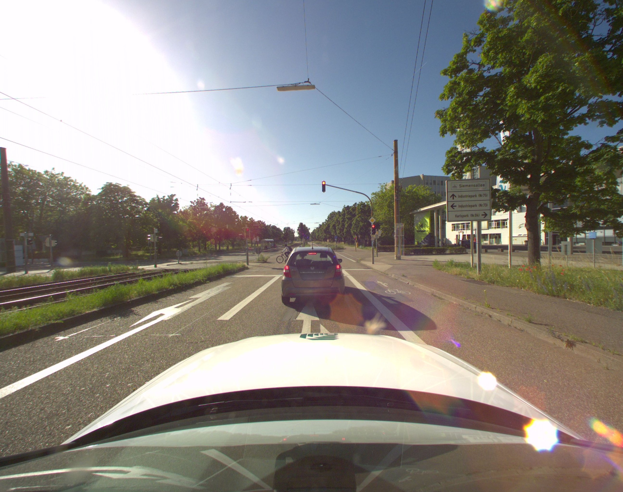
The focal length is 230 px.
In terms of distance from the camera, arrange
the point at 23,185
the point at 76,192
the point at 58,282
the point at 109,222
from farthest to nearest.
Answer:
1. the point at 76,192
2. the point at 23,185
3. the point at 109,222
4. the point at 58,282

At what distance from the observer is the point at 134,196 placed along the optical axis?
41.3 meters

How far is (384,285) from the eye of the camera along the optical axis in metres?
8.83

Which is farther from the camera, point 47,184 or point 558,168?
point 47,184

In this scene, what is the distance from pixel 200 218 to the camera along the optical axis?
55.3 m

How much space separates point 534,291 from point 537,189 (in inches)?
245

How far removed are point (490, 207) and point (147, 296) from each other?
14992 mm

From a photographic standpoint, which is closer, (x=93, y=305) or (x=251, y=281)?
(x=93, y=305)

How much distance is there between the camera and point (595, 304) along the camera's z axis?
5.40 m

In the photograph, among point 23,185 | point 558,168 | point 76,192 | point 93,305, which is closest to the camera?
point 93,305

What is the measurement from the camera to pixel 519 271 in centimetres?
793

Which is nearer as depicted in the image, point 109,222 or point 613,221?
point 613,221

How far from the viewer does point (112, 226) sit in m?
36.3

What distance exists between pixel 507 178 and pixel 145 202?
49353 millimetres

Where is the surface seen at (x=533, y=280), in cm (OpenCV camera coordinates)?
(656, 109, 704)

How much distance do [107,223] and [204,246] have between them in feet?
109

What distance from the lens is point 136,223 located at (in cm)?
3794

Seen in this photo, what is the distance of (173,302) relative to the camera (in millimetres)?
6454

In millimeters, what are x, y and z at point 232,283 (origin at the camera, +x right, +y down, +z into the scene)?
(-3501, 1607, 9763)

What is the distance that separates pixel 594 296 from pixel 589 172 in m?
6.08

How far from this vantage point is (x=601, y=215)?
9.35 metres

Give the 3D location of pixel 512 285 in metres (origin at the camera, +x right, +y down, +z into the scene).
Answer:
(6.57, 1.34, 7.79)

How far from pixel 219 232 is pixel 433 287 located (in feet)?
223
